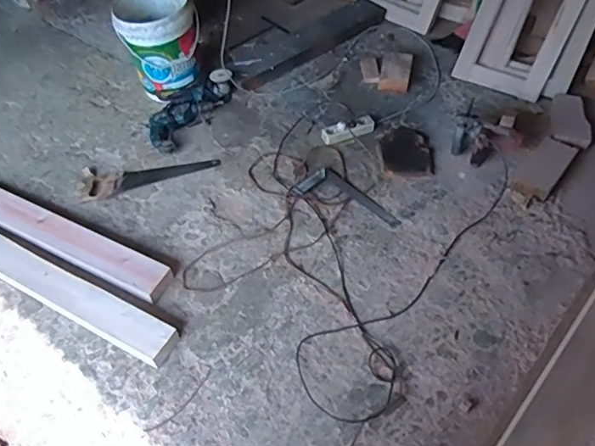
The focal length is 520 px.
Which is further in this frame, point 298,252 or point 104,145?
point 104,145

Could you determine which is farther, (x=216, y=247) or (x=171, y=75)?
(x=171, y=75)

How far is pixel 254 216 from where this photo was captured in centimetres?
181.2

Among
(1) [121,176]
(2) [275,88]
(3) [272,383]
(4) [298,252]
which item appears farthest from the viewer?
(2) [275,88]

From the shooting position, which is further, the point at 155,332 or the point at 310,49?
the point at 310,49

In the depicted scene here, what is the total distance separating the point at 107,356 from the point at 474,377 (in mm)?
1030

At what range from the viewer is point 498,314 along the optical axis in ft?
5.035

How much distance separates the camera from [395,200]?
72.19 inches

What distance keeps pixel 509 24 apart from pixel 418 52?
0.366 m

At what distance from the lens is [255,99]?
2.198 m

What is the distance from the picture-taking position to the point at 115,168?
1973mm

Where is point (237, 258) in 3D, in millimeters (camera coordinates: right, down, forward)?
(-198, 116, 1701)

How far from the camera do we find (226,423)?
1356 mm

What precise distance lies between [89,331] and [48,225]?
0.435 m

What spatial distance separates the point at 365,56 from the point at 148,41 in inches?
37.81

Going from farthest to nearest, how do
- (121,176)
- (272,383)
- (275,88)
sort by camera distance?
1. (275,88)
2. (121,176)
3. (272,383)

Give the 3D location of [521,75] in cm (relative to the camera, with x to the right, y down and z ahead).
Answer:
(87.9, -57.9, 215.7)

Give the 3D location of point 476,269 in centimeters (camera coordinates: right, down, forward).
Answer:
(55.5, 14.6, 165.4)

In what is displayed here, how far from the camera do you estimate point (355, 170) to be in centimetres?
193.3

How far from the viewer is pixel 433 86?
7.251ft

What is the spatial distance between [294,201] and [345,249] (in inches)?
10.29

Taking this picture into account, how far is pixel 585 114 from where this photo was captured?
1978mm

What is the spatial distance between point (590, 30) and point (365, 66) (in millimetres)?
831
